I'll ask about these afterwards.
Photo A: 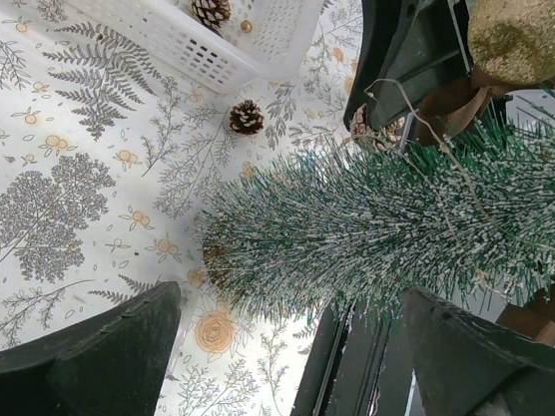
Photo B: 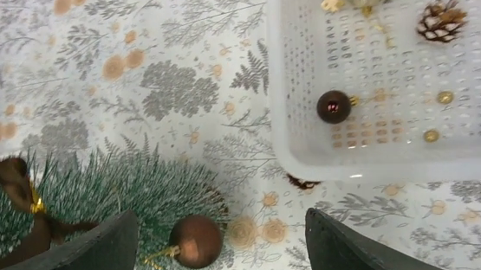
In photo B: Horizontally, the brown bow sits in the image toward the left.
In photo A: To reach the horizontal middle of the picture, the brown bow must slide left.
